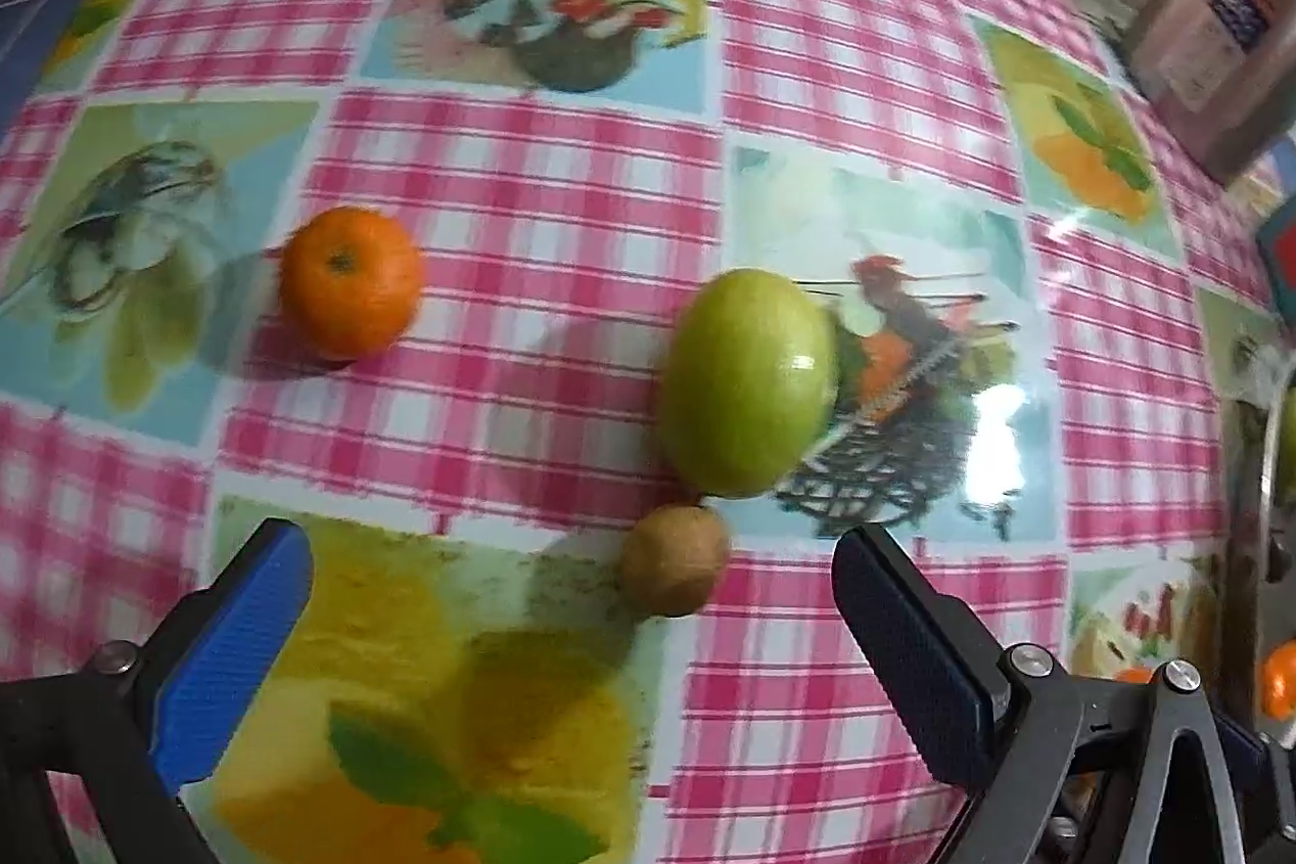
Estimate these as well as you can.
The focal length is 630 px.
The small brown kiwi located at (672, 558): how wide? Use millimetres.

Looks like 22 mm.

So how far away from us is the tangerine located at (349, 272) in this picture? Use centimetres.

It's 13.3 cm away.

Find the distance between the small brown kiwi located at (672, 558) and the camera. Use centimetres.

That's 12.1 cm.

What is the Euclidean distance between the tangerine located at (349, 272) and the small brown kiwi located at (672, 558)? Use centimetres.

It comes to 9.2 cm.

